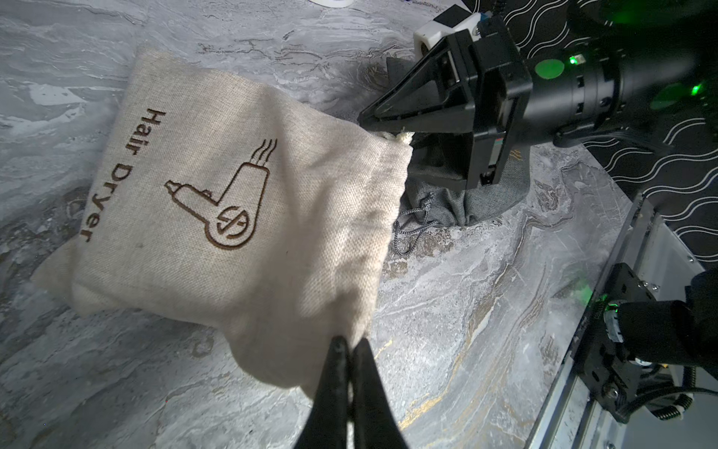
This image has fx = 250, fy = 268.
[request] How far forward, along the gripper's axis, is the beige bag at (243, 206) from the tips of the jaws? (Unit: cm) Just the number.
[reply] 9.5
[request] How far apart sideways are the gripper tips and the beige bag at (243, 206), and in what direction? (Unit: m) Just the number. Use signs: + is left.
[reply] 0.077
